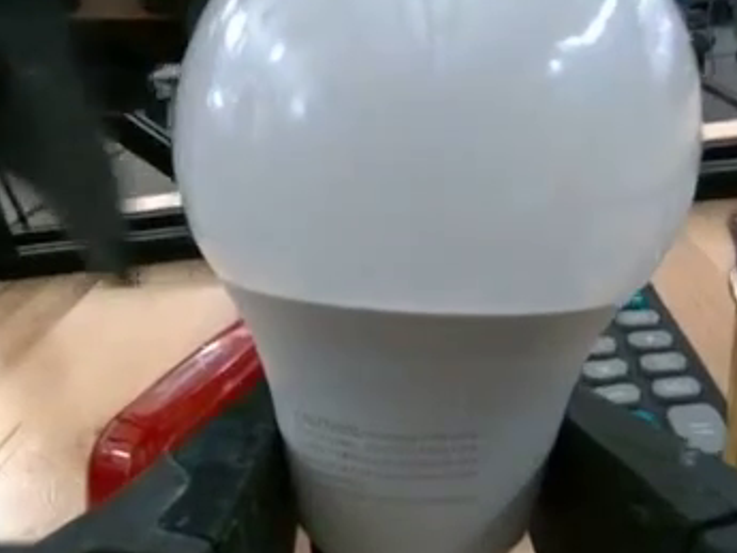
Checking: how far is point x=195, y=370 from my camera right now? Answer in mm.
237 mm from the camera.
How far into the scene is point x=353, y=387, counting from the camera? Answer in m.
It's roughly 0.069 m from the lens.
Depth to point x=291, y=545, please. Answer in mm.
I'd say 92 mm.
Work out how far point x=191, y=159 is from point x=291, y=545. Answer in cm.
I'd say 5.4 cm.
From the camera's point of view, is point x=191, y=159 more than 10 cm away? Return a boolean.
false
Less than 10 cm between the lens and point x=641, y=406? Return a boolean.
false
